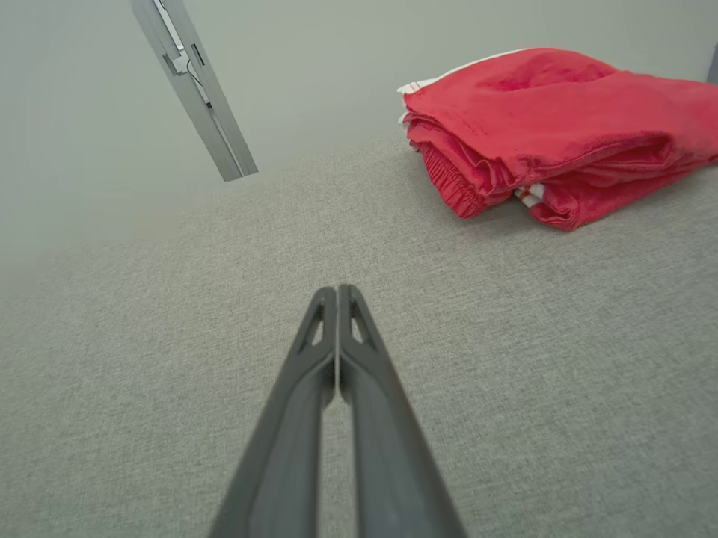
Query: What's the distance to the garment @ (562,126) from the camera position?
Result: Approximately 22.3 cm.
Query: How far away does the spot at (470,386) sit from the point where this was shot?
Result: Approximately 17.7 cm.
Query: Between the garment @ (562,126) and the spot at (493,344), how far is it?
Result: Approximately 13.5 cm.
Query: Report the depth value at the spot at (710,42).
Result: Approximately 74.1 cm.
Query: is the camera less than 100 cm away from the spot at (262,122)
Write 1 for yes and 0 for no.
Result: 1
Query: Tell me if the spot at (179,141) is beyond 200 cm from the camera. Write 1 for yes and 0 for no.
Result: 0
